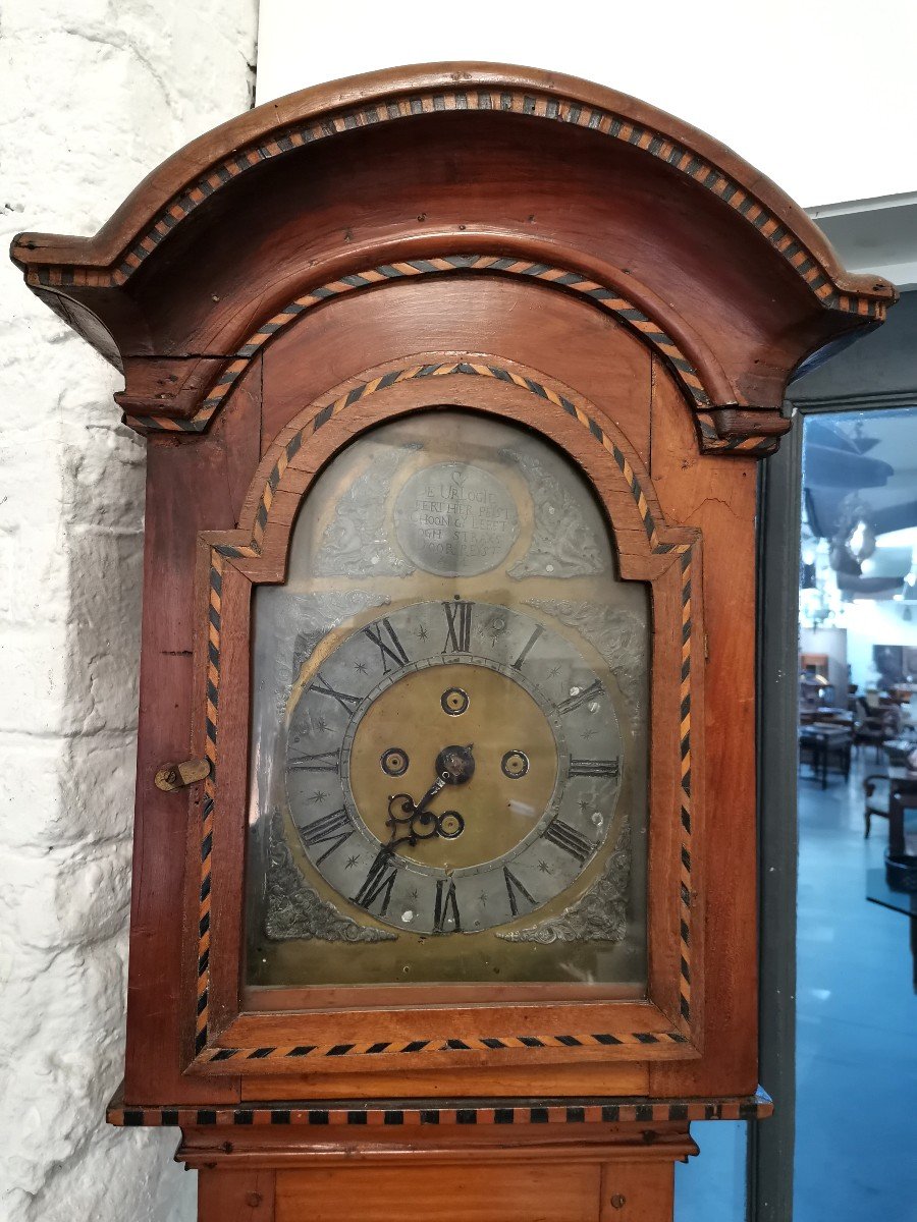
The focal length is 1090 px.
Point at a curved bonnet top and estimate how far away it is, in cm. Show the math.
Pixel: (452, 216)
Opposite edges: (24, 234), (893, 289)
Size in the image = sqrt((893 - 24)**2 + (289 - 234)**2) = 871 px
Actual size ~ 62.1 cm
Distance = focal length * actual size / size in the image = 1090 * 62.1 / 871 = 77.7 cm
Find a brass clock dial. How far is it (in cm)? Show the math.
Pixel: (452, 766)
Opposite edges: (316, 869), (589, 666)
Size in the image = sqrt((589 - 316)**2 + (869 - 666)**2) = 340 px
Actual size ~ 25.4 cm
Distance = focal length * actual size / size in the image = 1090 * 25.4 / 340 = 81.4 cm
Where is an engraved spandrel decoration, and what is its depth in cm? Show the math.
Pixel: (554, 526)
Opposite edges: (525, 450), (573, 575)
Size in the image = sqrt((573 - 525)**2 + (575 - 450)**2) = 134 px
Actual size ~ 10.1 cm
Distance = focal length * actual size / size in the image = 1090 * 10.1 / 134 = 82.2 cm
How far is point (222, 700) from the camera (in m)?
0.79
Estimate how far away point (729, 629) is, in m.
0.82
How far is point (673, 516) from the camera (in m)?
0.82
